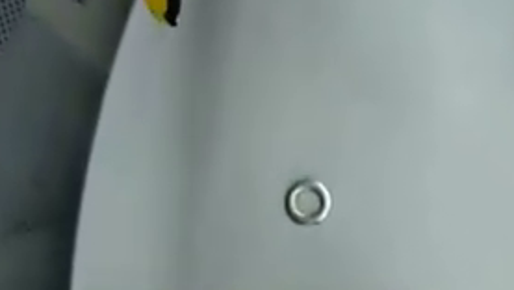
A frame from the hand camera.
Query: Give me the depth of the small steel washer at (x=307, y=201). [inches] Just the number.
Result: 6.5
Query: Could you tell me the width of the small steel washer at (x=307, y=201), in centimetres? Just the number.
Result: 2.0
